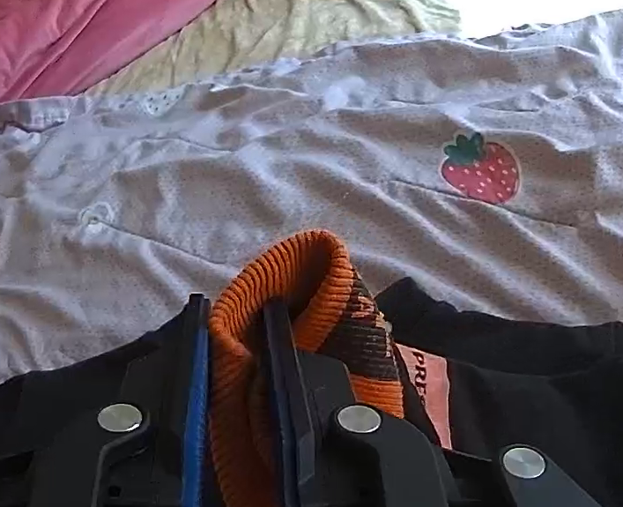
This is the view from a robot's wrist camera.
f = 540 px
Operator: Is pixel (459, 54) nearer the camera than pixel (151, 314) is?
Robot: No
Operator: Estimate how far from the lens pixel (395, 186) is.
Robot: 15.1 in
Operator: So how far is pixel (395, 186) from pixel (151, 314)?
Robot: 7.6 in
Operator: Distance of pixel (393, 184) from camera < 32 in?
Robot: Yes
